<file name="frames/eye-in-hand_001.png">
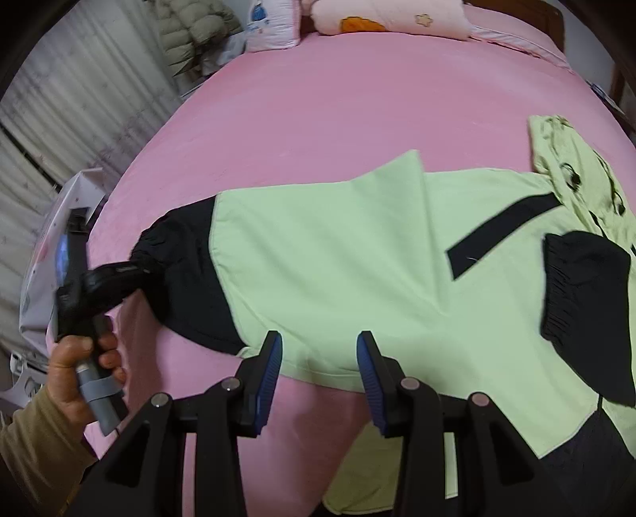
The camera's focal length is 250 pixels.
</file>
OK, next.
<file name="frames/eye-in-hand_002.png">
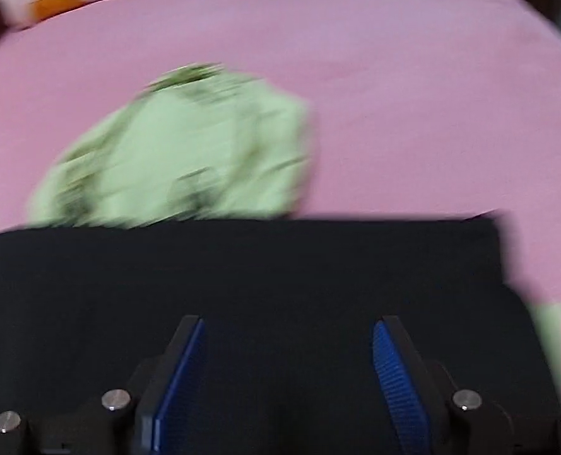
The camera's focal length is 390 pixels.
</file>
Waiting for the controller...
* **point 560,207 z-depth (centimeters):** 25.9
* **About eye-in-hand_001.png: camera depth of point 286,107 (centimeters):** 39.5
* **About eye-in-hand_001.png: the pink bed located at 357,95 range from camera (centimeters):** 36.3
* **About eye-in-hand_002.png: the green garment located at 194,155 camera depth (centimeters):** 29.9
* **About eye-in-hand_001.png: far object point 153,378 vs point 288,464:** point 153,378
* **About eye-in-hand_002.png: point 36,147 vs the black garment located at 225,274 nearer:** black garment located at 225,274
